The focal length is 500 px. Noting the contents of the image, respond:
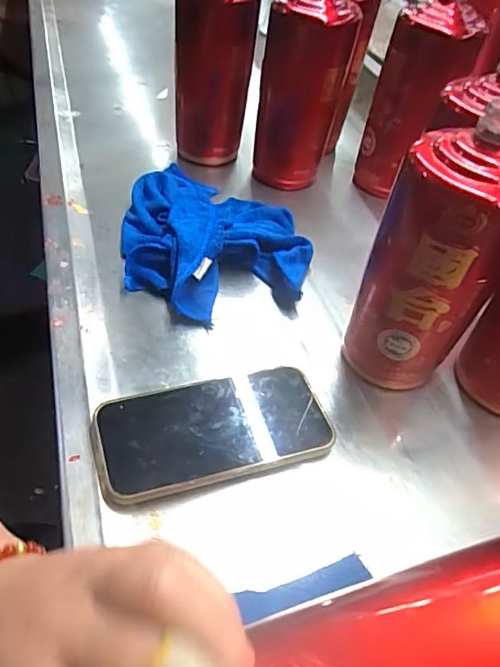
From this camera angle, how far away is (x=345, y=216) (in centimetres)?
57.8

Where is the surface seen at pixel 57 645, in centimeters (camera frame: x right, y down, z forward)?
(-6.1, 9.9, 14.9)

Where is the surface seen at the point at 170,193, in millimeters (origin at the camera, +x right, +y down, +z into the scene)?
(-82, -139, 513)

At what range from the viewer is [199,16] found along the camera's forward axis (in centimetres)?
52.4

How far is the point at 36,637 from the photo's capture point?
151mm

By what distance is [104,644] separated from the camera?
0.479 feet

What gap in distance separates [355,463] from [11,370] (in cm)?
104.0

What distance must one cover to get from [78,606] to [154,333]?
0.271 metres

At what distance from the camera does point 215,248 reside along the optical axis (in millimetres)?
450

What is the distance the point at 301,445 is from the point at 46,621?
216 millimetres

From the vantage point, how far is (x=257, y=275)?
0.477 m

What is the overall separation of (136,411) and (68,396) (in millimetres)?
56

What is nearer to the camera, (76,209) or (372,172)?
(76,209)

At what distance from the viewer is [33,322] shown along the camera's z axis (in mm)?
1155

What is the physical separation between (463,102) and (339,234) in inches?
7.99

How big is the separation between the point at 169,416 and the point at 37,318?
92.9cm

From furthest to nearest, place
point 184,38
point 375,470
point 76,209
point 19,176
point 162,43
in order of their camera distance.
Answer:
point 19,176, point 162,43, point 184,38, point 76,209, point 375,470

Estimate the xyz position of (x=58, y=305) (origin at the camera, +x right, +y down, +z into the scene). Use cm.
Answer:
(-16.4, -2.3, 41.9)

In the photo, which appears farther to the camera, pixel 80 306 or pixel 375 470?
pixel 80 306

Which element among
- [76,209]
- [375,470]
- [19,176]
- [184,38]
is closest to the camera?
[375,470]

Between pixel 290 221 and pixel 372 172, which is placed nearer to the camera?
pixel 290 221

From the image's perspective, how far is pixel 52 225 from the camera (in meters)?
0.484

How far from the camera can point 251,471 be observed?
328mm
